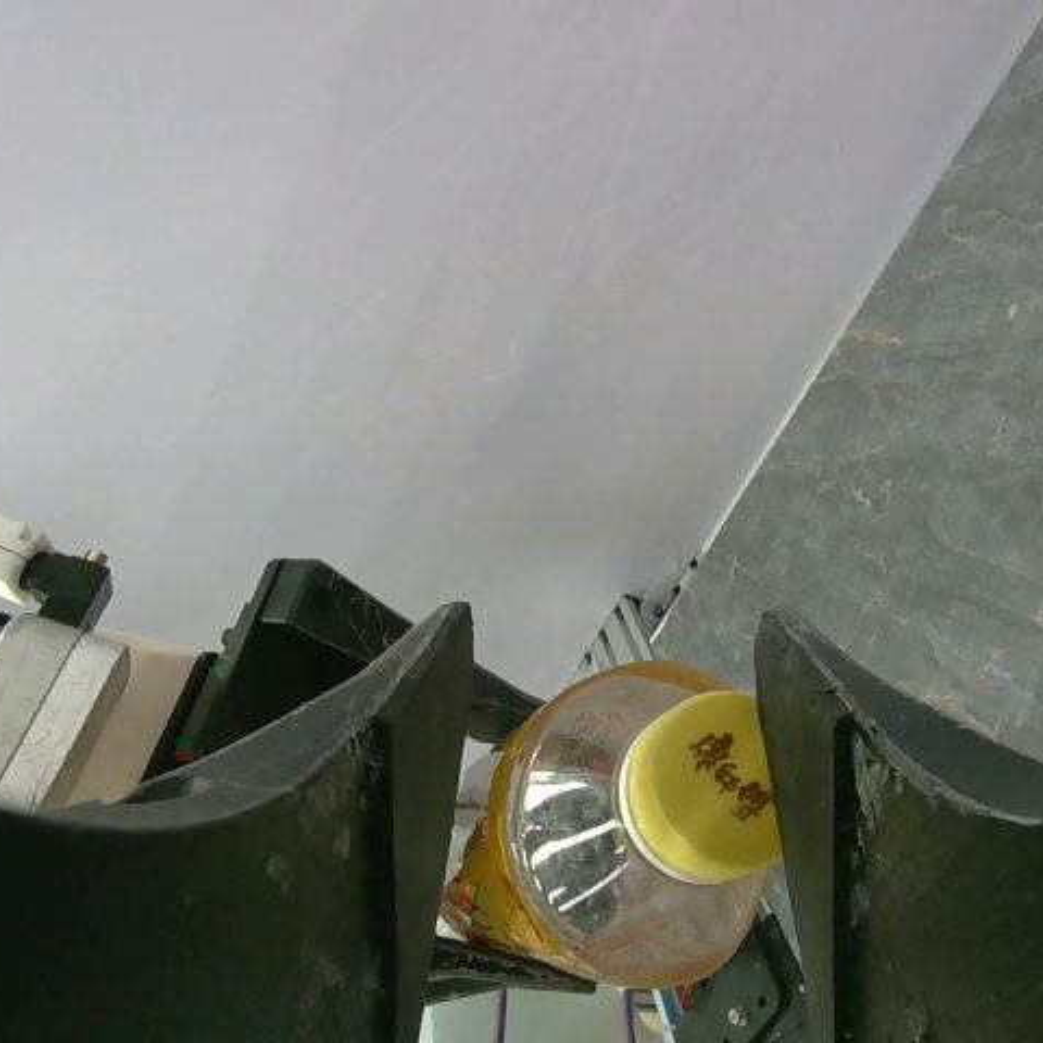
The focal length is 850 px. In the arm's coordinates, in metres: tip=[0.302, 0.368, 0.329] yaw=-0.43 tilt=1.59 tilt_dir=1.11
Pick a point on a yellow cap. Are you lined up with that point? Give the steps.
Yellow cap: pixel (694, 783)
Going straight down, the gripper lands: right of the image
Error right in the image ≈ 0.001 m
Error up in the image ≈ -0.026 m
Image right, in the arm's axes = (cos(yaw), sin(yaw)) = (cos(-0.43), sin(-0.43)) = (0.909, -0.417)
Image up, in the arm's axes = (-sin(yaw), cos(yaw)) = (0.417, 0.909)
Move = error right × image right + error up × image up = 0.001 × (0.909, -0.417) + (-0.026) × (0.417, 0.909) = (-0.010, -0.024) m
New position = tip + move = (0.302, 0.368) + (-0.010, -0.024) = (0.292, 0.344) m
Distance to move = √((-0.010)² + (-0.024)²) = 0.026 m
Lined up (within 0.02 m)? 0.026 ≥ 0.02, so no
